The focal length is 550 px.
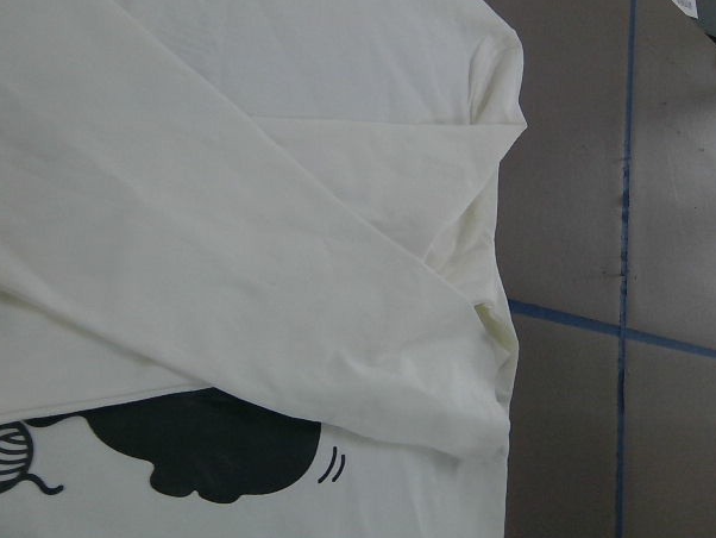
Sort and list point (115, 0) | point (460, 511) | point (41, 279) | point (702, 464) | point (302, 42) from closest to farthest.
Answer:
point (41, 279), point (115, 0), point (302, 42), point (460, 511), point (702, 464)

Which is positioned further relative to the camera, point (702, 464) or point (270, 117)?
point (702, 464)

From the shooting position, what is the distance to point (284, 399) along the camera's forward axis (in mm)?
300

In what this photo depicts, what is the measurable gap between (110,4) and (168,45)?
32mm

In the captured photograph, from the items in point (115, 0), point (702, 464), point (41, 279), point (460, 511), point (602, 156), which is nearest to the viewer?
point (41, 279)

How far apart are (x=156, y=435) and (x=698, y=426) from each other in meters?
0.59

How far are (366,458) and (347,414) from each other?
3.3 cm

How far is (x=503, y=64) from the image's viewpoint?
44.2 cm

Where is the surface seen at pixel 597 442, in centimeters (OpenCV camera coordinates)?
(21.0, 15.2, 48.8)

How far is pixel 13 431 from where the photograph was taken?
9.08 inches

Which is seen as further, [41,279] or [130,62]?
[130,62]

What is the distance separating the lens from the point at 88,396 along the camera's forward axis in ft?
0.81

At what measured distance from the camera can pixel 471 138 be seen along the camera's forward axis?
0.41 metres

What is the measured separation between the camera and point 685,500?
0.58 meters

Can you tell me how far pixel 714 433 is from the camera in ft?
2.07

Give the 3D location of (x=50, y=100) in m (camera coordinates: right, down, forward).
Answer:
(-0.139, -0.076, 0.248)

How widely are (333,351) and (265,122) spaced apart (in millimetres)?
137

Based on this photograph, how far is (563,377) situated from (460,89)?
250 millimetres

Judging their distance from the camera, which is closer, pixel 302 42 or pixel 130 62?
pixel 130 62

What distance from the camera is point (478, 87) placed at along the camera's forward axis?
0.43 meters

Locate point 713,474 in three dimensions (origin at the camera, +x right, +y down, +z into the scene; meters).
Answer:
(0.397, 0.230, 0.619)

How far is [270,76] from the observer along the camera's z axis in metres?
0.32

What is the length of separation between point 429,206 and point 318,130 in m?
0.09
